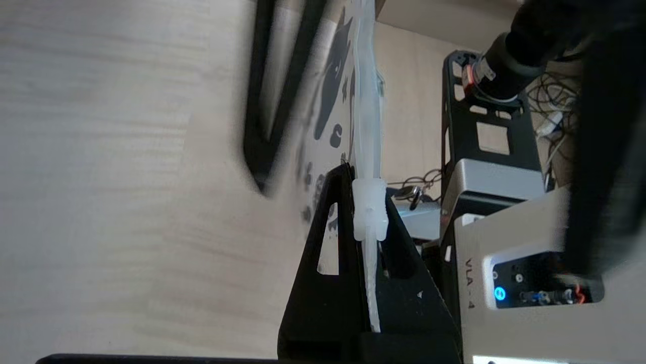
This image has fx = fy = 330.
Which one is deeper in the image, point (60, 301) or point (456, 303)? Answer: point (456, 303)
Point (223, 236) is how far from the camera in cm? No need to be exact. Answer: 21
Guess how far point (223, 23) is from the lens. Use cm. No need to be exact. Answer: 28
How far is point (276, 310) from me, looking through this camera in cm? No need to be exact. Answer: 20
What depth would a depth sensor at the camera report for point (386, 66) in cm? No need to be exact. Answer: 132
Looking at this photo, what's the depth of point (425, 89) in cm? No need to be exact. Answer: 134
